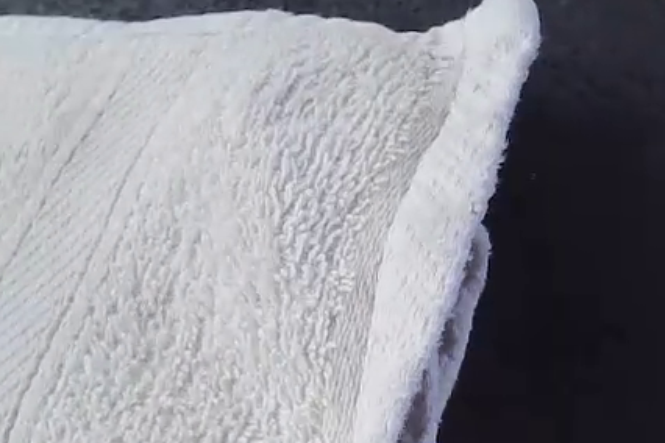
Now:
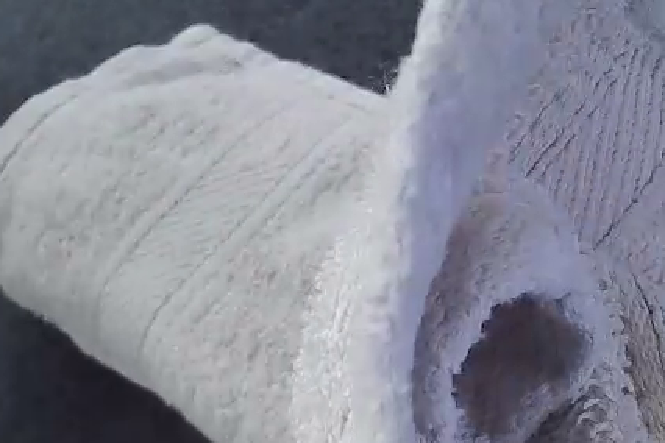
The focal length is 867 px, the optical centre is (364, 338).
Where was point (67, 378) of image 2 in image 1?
out of view
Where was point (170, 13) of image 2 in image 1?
out of view
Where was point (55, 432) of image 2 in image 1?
out of view
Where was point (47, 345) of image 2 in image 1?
out of view
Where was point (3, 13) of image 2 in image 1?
out of view
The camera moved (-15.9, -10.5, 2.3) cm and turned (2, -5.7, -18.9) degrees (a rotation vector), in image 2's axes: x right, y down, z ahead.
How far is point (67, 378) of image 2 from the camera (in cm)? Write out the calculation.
Match in image 1: out of view, so can't triangulate
Depth by eye: about 25.7 cm
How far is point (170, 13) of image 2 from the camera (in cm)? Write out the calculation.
Match in image 1: out of view, so can't triangulate
Depth by eye: about 28.9 cm
